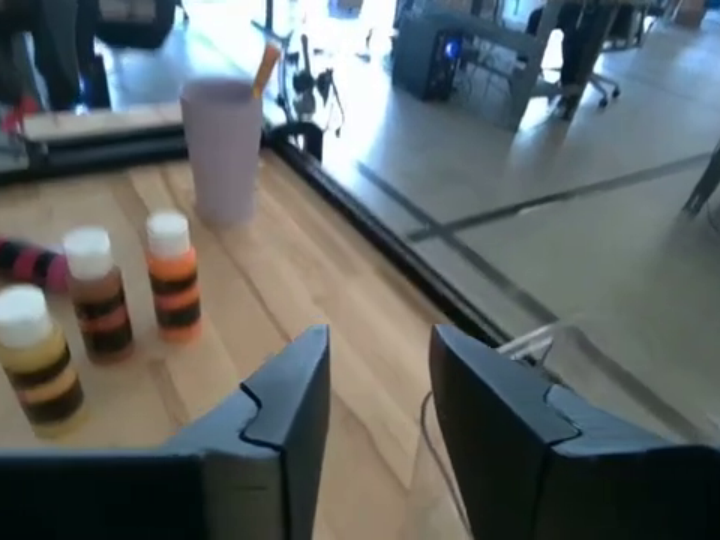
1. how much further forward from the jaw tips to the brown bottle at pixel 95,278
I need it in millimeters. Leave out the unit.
189
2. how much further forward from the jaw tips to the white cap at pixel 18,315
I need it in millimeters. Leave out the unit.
128
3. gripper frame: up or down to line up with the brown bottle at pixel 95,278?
down
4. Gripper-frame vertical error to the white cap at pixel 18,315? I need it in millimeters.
56 down
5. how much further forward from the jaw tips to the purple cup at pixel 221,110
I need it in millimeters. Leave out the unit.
355
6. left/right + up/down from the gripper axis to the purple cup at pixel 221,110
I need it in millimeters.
120 to the left, 33 up
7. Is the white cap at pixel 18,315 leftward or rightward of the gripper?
left
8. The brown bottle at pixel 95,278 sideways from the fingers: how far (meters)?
0.169 to the left
